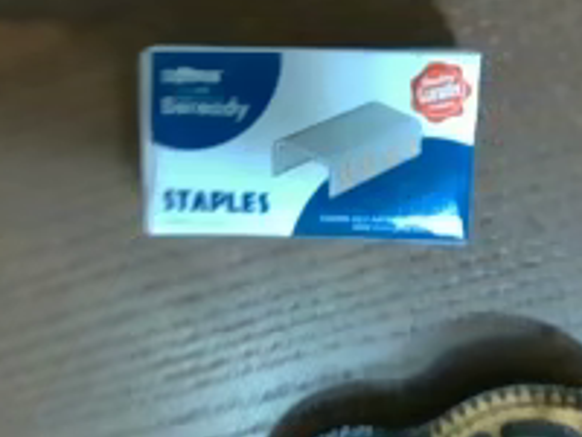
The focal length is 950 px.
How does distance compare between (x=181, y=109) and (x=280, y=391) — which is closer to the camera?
(x=181, y=109)

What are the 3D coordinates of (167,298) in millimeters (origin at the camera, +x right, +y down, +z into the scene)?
(-23, 14, 170)

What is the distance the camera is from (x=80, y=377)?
0.565ft

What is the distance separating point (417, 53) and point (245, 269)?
4.9 centimetres

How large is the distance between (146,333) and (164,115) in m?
0.045

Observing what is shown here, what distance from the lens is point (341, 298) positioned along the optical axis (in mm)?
172

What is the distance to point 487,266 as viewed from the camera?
0.563 feet

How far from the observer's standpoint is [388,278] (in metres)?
0.171

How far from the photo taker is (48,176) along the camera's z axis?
0.165 metres

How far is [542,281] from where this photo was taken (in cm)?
17.3

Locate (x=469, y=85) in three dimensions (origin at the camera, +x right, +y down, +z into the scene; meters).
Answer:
(0.026, -0.020, 0.150)

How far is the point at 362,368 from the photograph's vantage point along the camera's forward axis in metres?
0.174

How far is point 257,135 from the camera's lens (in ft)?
0.490

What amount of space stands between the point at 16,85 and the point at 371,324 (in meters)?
0.076

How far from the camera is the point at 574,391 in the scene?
0.548ft

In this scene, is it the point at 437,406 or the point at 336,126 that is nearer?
the point at 336,126

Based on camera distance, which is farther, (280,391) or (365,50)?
(280,391)

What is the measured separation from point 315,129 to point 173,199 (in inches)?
0.99

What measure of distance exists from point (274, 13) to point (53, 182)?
1.91 inches

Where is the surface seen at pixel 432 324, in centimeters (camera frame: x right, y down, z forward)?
(2.4, 1.9, 17.3)
